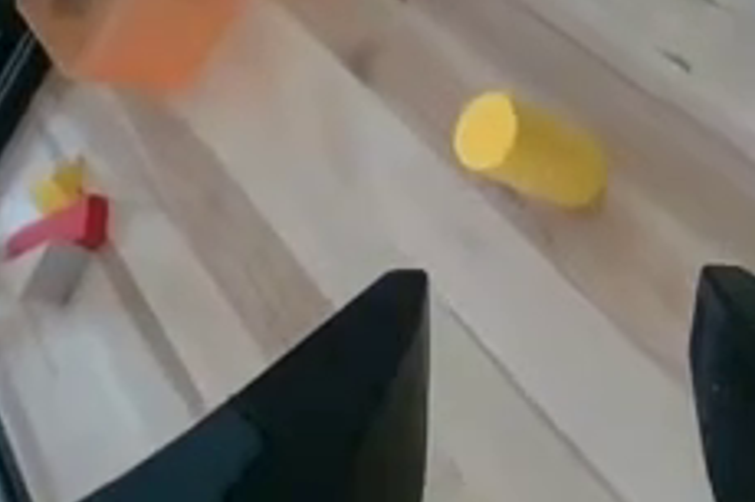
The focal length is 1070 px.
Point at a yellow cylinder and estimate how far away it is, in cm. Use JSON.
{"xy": [526, 152], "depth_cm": 38.3}
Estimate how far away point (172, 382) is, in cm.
56.2
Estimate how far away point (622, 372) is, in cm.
39.1
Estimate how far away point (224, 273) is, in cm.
56.0
